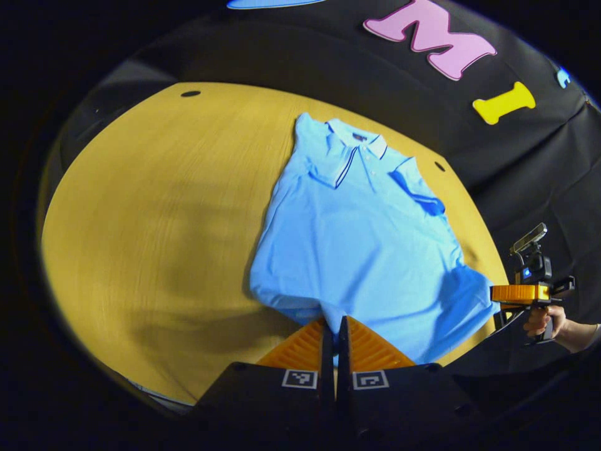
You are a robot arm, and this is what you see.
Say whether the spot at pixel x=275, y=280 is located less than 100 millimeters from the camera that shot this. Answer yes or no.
no

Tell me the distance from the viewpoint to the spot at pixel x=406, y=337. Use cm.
18.1 centimeters

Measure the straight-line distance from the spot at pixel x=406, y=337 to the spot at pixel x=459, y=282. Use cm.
14.9 centimeters

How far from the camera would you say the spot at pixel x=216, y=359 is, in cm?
12.9 centimeters

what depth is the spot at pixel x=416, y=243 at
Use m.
0.280 meters

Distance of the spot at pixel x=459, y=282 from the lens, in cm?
23.5 centimeters

